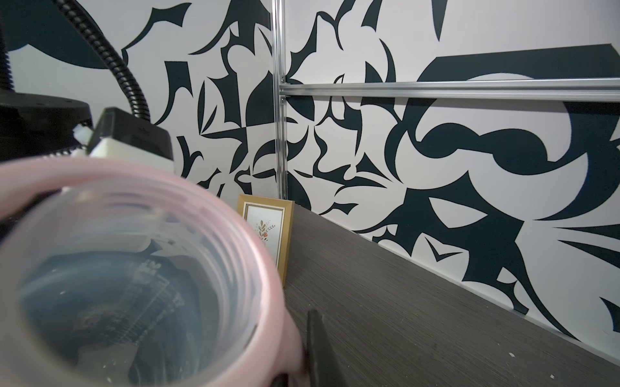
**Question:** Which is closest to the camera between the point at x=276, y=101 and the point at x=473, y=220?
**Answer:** the point at x=473, y=220

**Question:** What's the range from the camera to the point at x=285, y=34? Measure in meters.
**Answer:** ~0.706m

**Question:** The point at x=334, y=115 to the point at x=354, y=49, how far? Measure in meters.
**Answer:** ~0.170m

